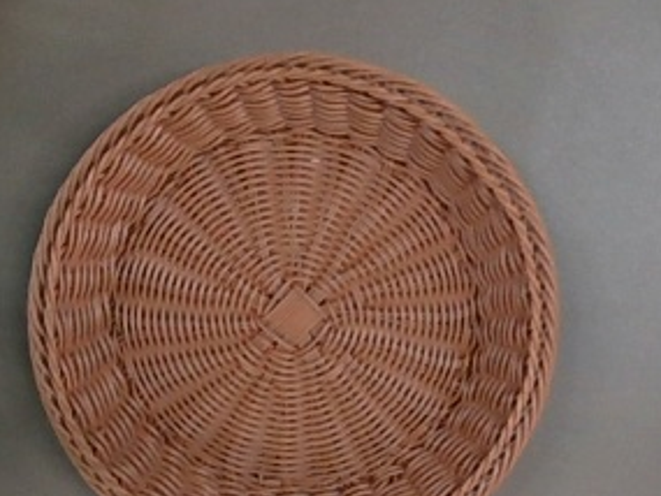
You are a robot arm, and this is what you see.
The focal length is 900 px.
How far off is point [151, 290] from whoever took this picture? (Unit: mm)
536 mm
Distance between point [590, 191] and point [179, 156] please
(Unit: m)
0.244 m
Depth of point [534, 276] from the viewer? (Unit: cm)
49.3 cm
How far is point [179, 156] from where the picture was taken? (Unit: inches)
20.5 in
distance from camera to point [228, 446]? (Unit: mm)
540 mm
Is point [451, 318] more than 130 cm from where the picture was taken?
no
